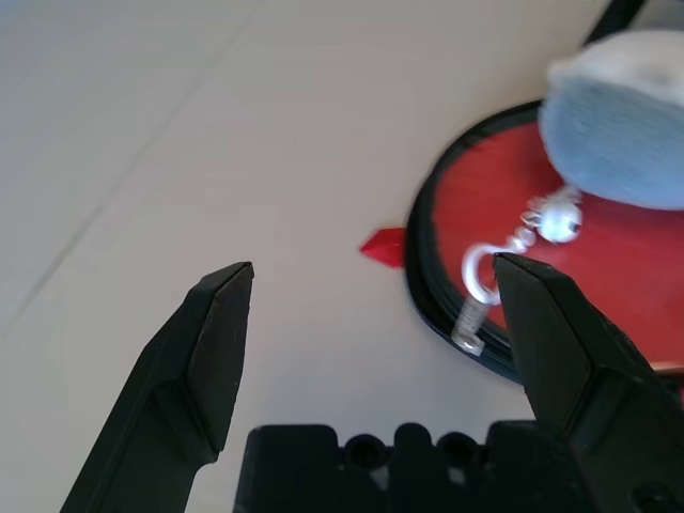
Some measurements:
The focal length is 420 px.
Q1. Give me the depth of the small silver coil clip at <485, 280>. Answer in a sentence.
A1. Along the camera's viewing axis, the small silver coil clip at <485, 280> is 218 millimetres out.

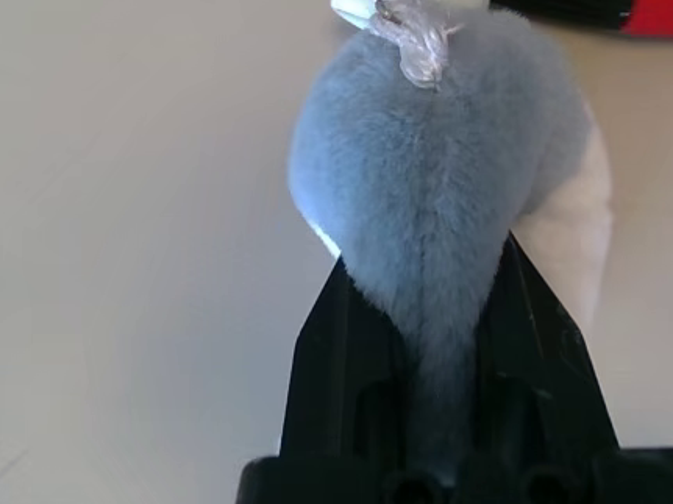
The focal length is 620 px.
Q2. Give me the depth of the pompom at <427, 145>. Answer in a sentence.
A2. Along the camera's viewing axis, the pompom at <427, 145> is 99 millimetres out.

